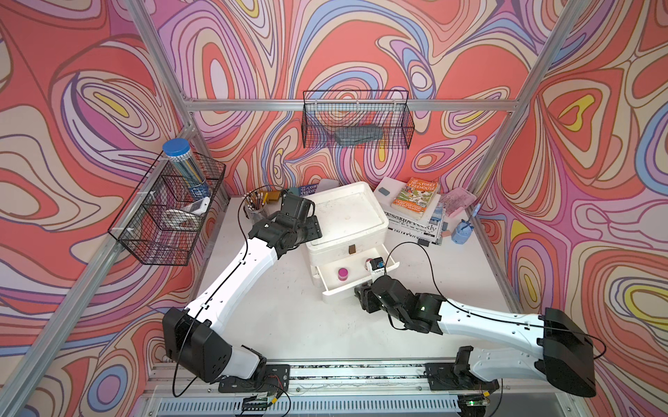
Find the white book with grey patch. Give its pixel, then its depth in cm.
(386, 191), 111.7 cm
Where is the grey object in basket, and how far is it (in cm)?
(362, 132), 101.9 cm
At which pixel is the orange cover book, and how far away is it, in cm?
(415, 197), 105.0 cm
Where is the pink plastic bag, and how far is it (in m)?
(453, 201), 1.193 m
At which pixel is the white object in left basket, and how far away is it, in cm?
(188, 217), 72.1 cm
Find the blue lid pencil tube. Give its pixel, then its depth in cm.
(178, 150), 70.0 cm
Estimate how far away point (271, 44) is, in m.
0.793
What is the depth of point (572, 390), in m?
0.434
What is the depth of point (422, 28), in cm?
77.2
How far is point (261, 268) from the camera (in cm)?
50.0
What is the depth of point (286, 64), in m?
0.834
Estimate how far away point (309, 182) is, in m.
1.213
